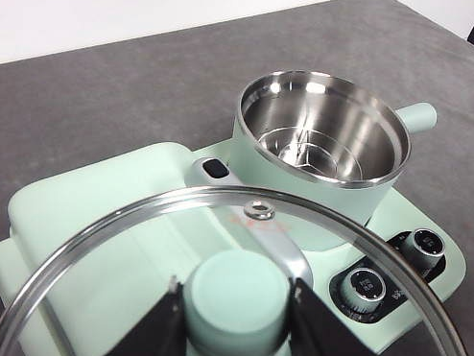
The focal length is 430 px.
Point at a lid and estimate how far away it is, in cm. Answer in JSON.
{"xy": [186, 300], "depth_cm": 10.8}
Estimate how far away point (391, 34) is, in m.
0.867
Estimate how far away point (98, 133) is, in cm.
53.4
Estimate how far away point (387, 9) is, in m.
0.950
